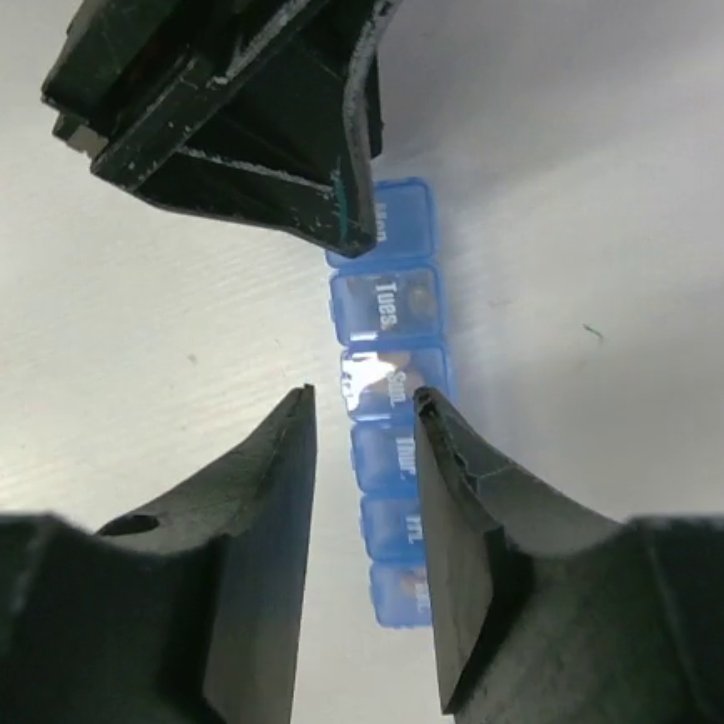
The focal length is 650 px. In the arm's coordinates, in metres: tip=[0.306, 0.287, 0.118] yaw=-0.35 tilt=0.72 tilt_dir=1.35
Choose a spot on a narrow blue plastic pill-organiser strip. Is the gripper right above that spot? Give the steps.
Narrow blue plastic pill-organiser strip: at (386, 294)
Where the gripper would land: (394, 332)
Gap right in the picture ≈ -0.003 m
Gap up in the picture ≈ 0.013 m
Picture right, in the arm's axes = (cos(yaw), sin(yaw)) = (cos(-0.35), sin(-0.35)) = (0.939, -0.343)
Picture up, in the arm's axes = (-sin(yaw), cos(yaw)) = (0.343, 0.939)
Move = gap right * picture right + gap up * picture up = -0.003 * (0.939, -0.343) + 0.013 * (0.343, 0.939) = (0.002, 0.013) m
Target = tip + move = (0.306, 0.287) + (0.002, 0.013) = (0.308, 0.300) m
Length of the move = sqrt(0.002^2 + 0.013^2) = 0.013 m
Lined up (within 0.02 m)? 0.013 < 0.02, so yes
